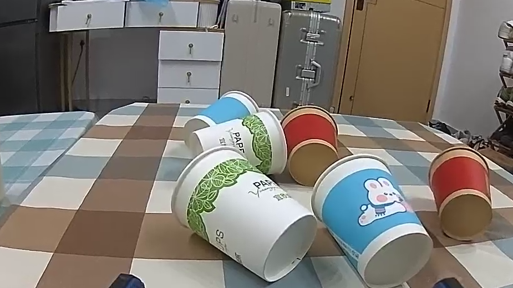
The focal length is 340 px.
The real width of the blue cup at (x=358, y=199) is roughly six centimetres.
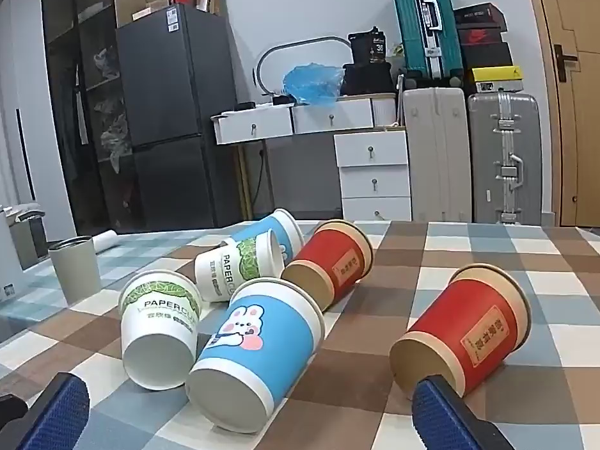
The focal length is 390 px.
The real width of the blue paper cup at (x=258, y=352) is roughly six centimetres.
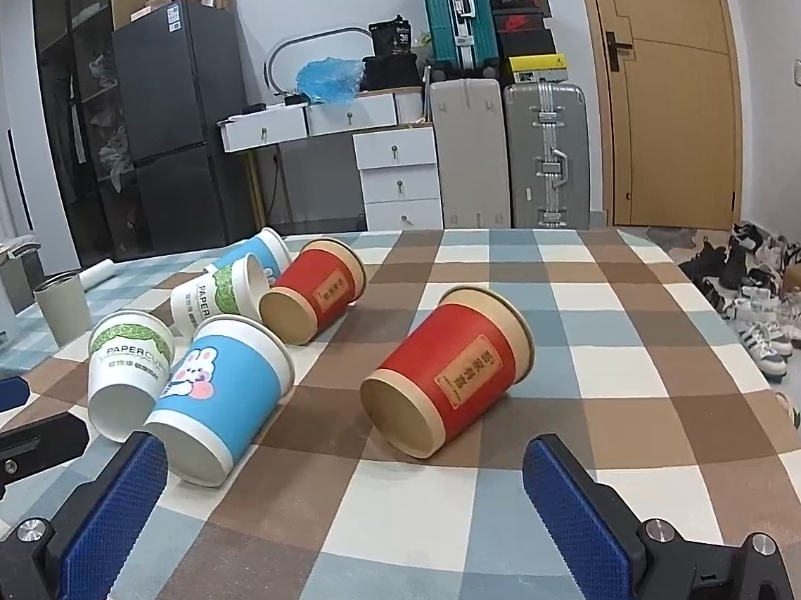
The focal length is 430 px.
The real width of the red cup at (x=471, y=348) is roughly six centimetres.
